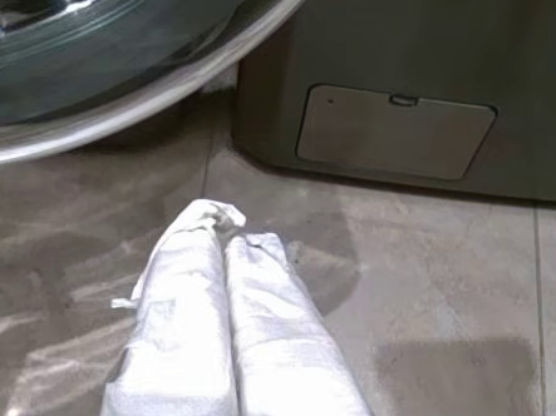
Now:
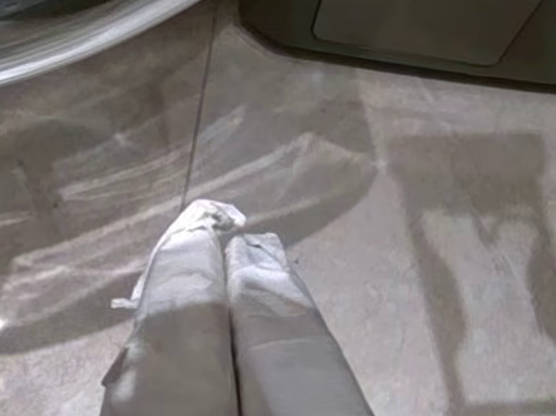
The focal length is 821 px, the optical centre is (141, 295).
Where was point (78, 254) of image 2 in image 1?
[87, 350]
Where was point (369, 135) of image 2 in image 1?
[352, 243]
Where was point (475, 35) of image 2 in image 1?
[439, 154]
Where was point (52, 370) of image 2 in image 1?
out of view
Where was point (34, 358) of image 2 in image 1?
out of view
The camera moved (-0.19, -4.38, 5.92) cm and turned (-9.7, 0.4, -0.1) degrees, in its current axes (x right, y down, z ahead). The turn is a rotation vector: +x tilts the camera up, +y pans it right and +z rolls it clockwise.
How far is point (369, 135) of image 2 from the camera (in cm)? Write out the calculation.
Match in image 1: (352, 243)
Lens distortion: small
Without the rotation = (352, 243) rotated by (9.7, -0.4, 0.1) degrees = (351, 101)
Parallax in y = 101 - 135 = -34 px
Pixels from centre = 101 - 295 = -194 px
Depth = (focal length × move down - pixels from centre × move ahead) / parallax = (821 × (-4.38) - (-194) × 5.92) / (-34) = (-3595.98 - (-1148.48)) / (-34) = -2447.5 / (-34) = 72.0 cm
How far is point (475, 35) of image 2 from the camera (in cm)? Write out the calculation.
Match in image 1: (439, 154)
Lens distortion: small
Without the rotation = (439, 154) rotated by (9.7, -0.4, 0.1) degrees = (446, 6)
Parallax in x = 446 - 475 = -29 px
Pixels from centre = 446 - 141 = 305 px
Depth = (focal length × move right - pixels from centre × move ahead) / parallax = (821 × (-0.19) - 305 × 5.92) / (-29) = (-155.99 - 1805.6) / (-29) = -1961.59 / (-29) = 67.6 cm
